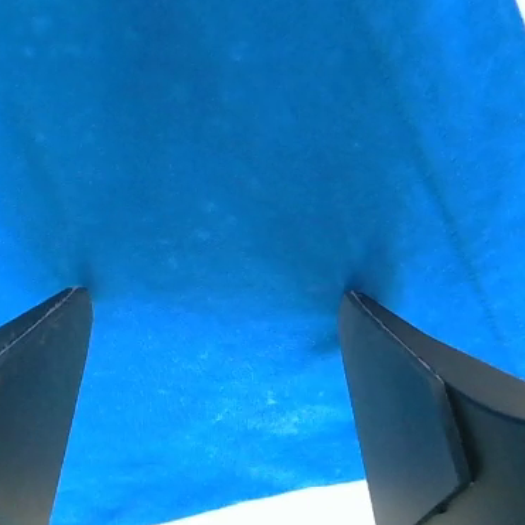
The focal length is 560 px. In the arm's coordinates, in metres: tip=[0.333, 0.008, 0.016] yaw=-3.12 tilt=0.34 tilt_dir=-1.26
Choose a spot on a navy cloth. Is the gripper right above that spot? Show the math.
Navy cloth: pixel (217, 113)
Spot straight below the gripper: (212, 294)
Offset right in the picture ≈ 0.001 m
Offset up in the picture ≈ 0.052 m
Picture right, in the arm's axes = (cos(yaw), sin(yaw)) = (cos(-3.12), sin(-3.12)) = (-1.000, -0.022)
Picture up, in the arm's axes = (-sin(yaw), cos(yaw)) = (0.022, -1.000)
Move = offset right * picture right + offset up * picture up = 0.001 * (-1.000, -0.022) + 0.052 * (0.022, -1.000) = (0.000, -0.052) m
New position = tip + move = (0.333, 0.008) + (0.000, -0.052) = (0.333, -0.044) m
Distance to move = sqrt(0.000^2 + (-0.052)^2) = 0.052 m
Lined up (within 0.02 m)? 0.052 >= 0.02, so no
